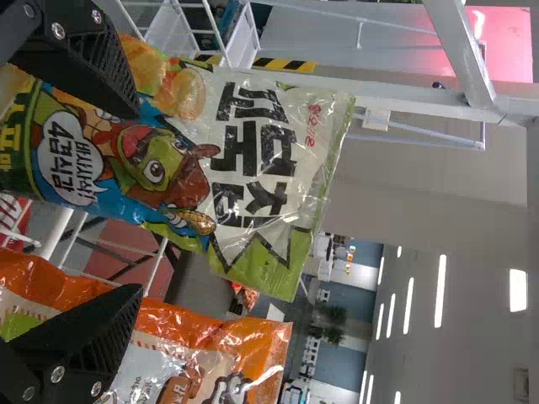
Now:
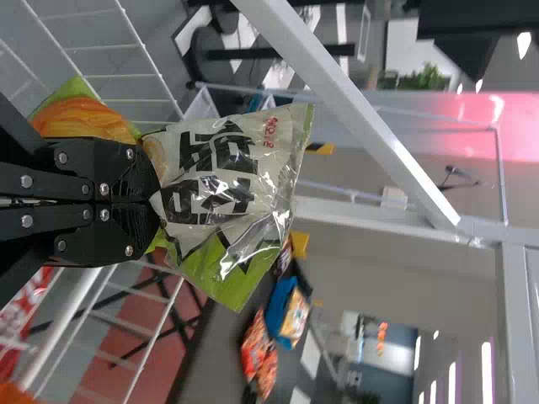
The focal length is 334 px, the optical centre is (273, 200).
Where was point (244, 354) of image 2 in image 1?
hidden
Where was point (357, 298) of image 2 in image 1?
[334, 218]
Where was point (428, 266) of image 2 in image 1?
[405, 185]
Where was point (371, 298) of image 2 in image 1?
[348, 218]
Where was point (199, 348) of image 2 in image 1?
[189, 264]
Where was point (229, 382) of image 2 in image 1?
[218, 295]
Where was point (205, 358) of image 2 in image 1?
[195, 272]
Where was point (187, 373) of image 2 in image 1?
[179, 286]
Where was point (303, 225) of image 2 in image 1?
hidden
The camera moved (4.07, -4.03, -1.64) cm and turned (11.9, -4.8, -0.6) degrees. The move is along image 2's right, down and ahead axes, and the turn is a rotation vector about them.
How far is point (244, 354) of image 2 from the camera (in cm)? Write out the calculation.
Same point in image 1: hidden, so can't triangulate
Depth by eye ≈ 111.4 cm
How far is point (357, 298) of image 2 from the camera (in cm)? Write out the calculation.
Same point in image 1: (334, 218)
Lens distortion: small
Without the rotation = (334, 218) rotated by (-11.9, 4.8, 0.6) degrees = (366, 291)
Parallax in x = 366 - 357 = 9 px, too small to triangulate
Depth by eye ≈ 179.7 cm
